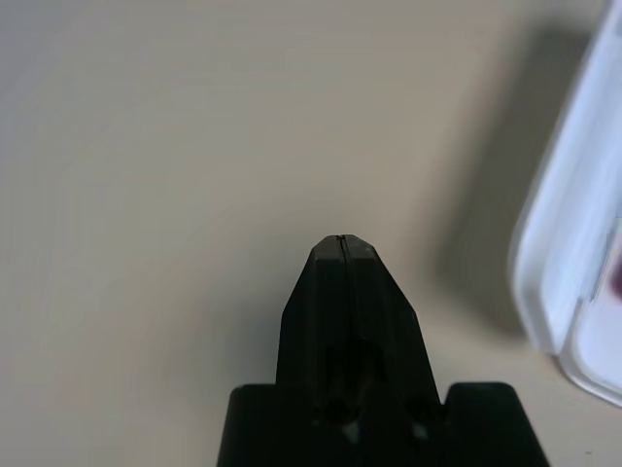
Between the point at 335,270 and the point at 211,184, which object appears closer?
the point at 335,270

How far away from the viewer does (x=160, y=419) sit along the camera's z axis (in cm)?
17.5

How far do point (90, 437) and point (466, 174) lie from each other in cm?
22.2

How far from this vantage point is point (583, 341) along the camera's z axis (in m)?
0.156

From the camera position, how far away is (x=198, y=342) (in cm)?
18.6

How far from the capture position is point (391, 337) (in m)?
0.076

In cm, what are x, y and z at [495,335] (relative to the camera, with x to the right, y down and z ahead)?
(7.9, 4.3, 16.5)

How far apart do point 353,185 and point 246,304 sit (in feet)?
0.270

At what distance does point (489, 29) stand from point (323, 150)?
126mm

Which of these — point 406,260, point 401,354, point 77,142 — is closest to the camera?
point 401,354

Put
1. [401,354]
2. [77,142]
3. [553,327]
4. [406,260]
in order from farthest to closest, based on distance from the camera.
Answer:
[77,142] > [406,260] > [553,327] > [401,354]

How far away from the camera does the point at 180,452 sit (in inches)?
6.64

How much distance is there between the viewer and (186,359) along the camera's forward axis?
184 mm

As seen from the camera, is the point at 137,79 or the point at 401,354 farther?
the point at 137,79

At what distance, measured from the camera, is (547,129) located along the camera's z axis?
0.649 feet

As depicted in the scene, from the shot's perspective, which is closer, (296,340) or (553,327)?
(296,340)

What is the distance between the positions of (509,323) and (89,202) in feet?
0.770

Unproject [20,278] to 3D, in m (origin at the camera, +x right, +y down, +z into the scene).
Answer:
(-0.166, 0.025, 0.216)

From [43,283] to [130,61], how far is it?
161 mm

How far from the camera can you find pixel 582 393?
0.498 feet

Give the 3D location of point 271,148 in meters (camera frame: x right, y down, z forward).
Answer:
(-0.023, -0.050, 0.221)

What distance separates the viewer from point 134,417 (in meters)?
0.177

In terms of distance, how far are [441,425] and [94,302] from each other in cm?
19.8
